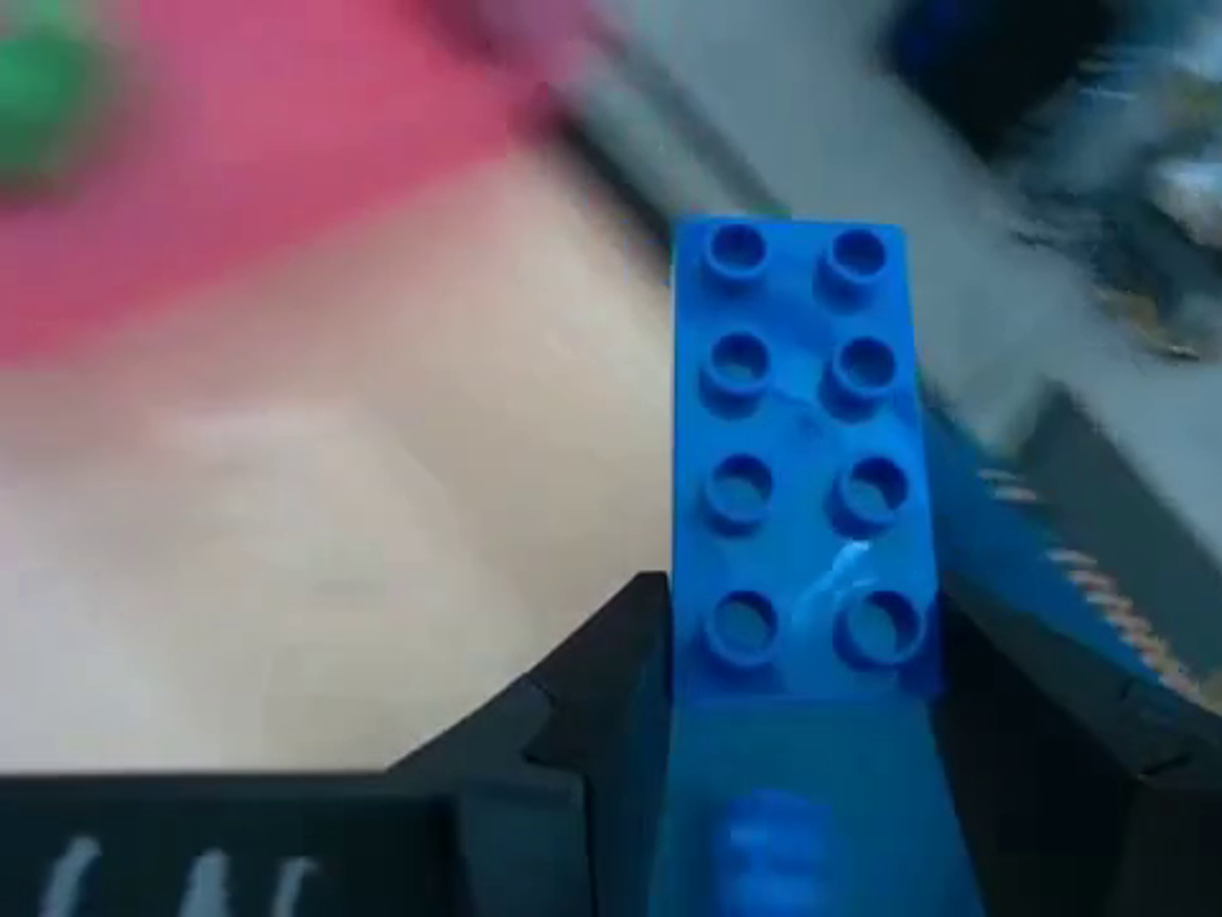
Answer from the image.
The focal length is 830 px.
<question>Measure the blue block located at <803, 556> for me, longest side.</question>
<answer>about 6.1 cm</answer>
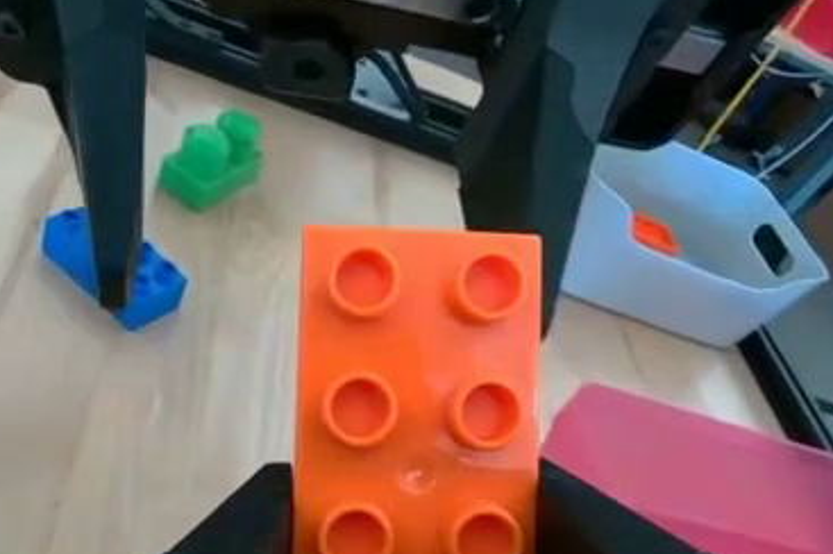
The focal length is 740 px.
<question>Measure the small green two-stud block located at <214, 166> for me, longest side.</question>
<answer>about 6.1 cm</answer>
